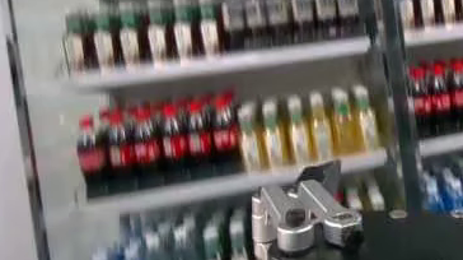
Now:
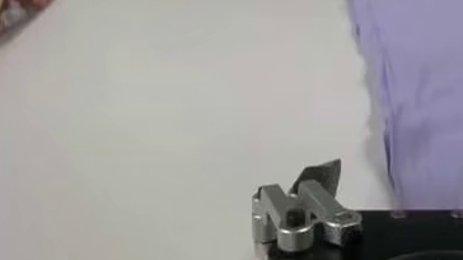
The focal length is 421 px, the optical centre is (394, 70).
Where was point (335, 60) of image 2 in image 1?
out of view
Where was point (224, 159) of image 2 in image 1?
out of view
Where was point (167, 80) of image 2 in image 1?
out of view
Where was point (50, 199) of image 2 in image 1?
out of view
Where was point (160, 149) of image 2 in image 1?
out of view
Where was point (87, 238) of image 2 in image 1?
out of view
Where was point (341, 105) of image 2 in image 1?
out of view
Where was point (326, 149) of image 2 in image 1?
out of view
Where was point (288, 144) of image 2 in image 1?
out of view
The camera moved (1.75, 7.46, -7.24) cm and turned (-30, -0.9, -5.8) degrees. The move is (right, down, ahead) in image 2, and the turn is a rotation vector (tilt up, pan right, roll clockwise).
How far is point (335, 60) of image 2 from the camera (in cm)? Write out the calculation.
Same point in image 1: out of view, so can't triangulate
Depth by eye ≈ 41.2 cm
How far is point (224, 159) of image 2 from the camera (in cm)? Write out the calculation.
Same point in image 1: out of view, so can't triangulate
Depth by eye ≈ 30.3 cm
